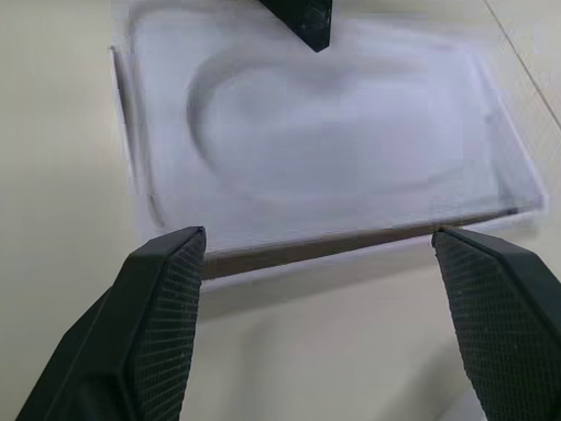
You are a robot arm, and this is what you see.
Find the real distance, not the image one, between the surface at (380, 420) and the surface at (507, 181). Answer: About 14.7 cm.
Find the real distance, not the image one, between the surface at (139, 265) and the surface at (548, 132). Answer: About 28.0 cm.
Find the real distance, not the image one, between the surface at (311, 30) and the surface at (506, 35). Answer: About 20.8 cm.
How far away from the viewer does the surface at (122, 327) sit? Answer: Approximately 6.2 cm.
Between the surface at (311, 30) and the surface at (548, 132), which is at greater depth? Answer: The surface at (548, 132) is further away.
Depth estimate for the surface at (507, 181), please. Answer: Roughly 23.6 cm.
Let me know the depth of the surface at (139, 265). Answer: Depth: 7.4 cm.
